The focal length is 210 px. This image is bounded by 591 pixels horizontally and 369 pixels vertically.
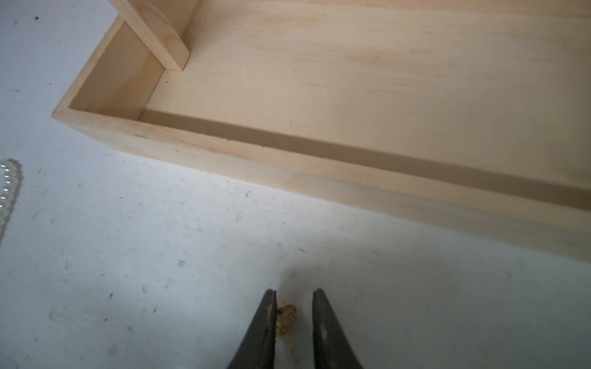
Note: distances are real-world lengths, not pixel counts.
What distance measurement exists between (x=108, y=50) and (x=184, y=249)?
117 mm

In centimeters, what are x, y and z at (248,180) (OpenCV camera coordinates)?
(-2.6, -0.1, 12.0)

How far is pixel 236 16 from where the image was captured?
0.536 feet

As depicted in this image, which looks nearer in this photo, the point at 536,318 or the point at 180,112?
the point at 536,318

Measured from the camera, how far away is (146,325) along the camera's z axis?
106mm

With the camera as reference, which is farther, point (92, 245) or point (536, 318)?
point (92, 245)

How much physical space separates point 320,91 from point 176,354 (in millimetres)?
155

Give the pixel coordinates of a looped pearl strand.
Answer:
(9, 191)

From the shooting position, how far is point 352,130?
0.404ft

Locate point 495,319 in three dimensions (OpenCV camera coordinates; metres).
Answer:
(0.088, 0.056, 0.091)

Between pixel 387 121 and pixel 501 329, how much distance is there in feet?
0.342

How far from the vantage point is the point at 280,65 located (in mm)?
143

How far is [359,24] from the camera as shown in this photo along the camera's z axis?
147 millimetres

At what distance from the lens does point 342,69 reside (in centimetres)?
13.6

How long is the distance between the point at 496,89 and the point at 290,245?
145 mm

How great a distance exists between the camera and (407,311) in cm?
9.5

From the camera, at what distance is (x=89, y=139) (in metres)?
0.148
